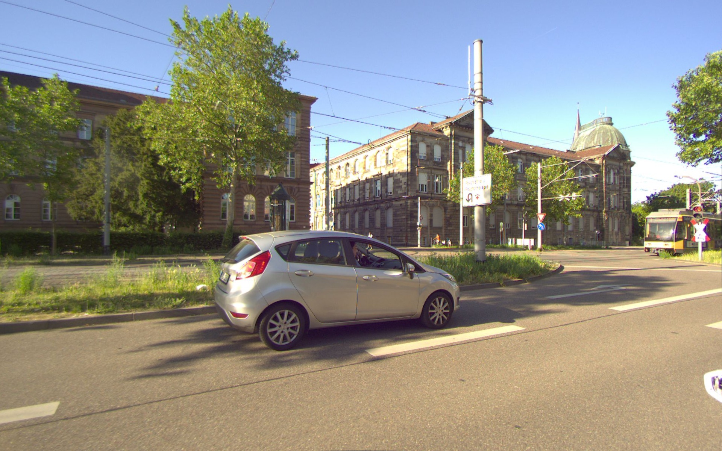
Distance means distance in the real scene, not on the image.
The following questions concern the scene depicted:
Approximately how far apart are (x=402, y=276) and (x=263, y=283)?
2032 millimetres

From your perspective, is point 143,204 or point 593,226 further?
point 593,226

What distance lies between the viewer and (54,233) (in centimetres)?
2305

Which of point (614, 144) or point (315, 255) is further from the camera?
point (614, 144)

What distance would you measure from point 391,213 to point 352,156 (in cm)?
1608

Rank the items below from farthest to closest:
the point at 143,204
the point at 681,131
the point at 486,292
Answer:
the point at 143,204
the point at 681,131
the point at 486,292

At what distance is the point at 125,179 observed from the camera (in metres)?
33.1

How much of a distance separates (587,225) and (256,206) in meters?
64.3

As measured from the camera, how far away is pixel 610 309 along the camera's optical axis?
7.24 meters

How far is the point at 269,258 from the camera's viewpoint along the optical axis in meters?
4.66

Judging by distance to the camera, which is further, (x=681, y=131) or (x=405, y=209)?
(x=405, y=209)

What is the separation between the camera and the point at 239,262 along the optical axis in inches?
173

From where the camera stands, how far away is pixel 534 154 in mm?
64207

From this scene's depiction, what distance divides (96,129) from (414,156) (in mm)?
37463

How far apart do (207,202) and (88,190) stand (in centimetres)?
1452

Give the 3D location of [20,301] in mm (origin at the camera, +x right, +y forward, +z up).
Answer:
(-5720, 6175, -1176)

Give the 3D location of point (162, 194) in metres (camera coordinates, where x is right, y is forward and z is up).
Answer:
(-20.24, 37.17, 3.20)

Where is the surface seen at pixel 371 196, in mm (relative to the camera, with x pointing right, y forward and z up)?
(1288, 58929, 4827)

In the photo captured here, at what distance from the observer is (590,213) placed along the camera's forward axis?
73.2 meters

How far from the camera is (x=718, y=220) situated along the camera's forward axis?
104ft

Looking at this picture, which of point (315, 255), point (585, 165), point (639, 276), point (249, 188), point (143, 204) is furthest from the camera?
point (585, 165)

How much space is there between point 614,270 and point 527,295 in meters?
8.70

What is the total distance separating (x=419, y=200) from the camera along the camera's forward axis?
51448mm
